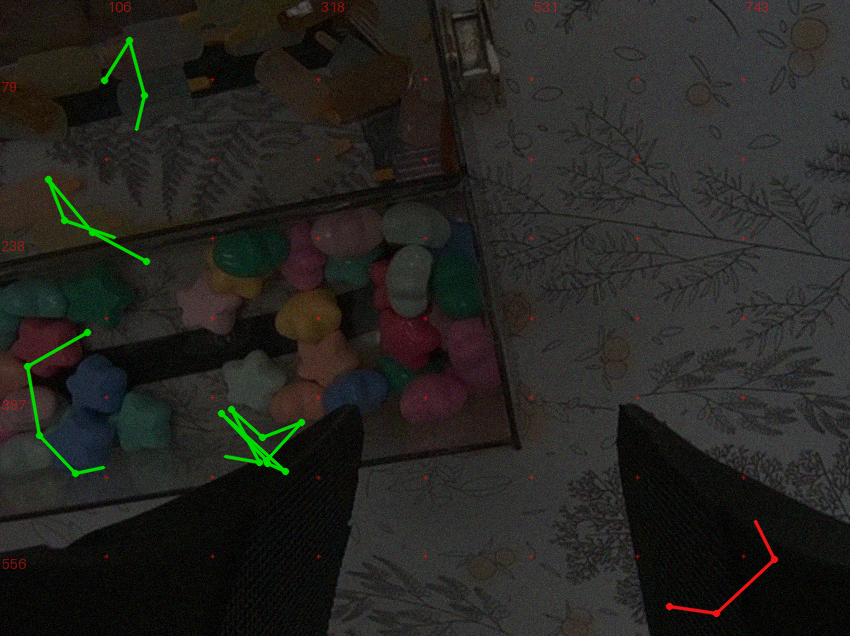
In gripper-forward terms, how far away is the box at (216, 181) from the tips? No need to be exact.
5 inches more.
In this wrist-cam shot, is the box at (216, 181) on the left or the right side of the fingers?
From what I can see, left.
